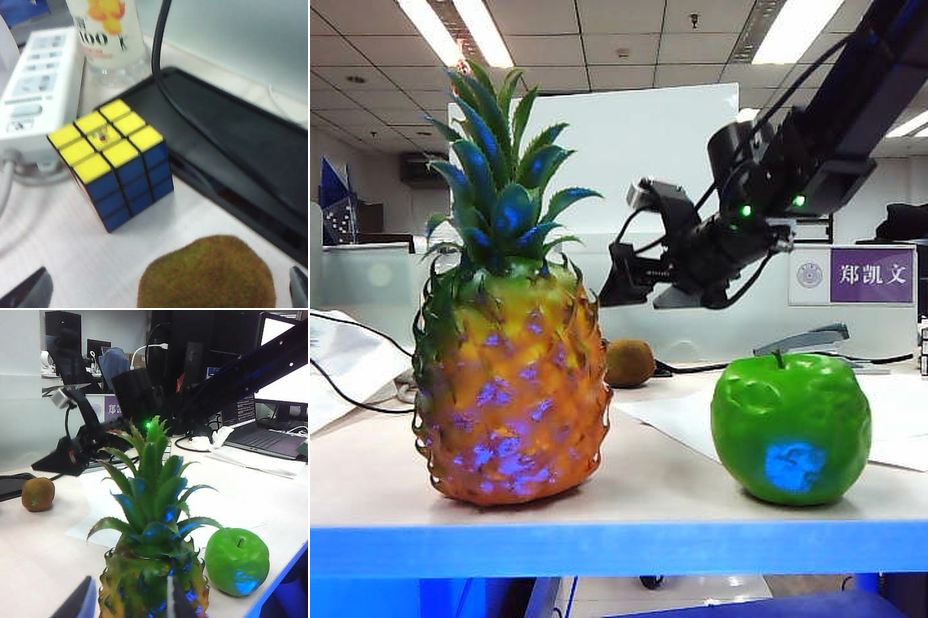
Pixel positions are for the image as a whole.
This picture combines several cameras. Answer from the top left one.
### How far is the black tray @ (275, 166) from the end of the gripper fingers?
Something like 16 centimetres.

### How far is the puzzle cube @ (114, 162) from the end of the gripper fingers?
Something like 10 centimetres.

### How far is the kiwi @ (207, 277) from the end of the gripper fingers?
Something like 5 centimetres.

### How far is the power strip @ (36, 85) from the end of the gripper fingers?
Something like 24 centimetres.

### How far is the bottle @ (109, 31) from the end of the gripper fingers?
Something like 25 centimetres.

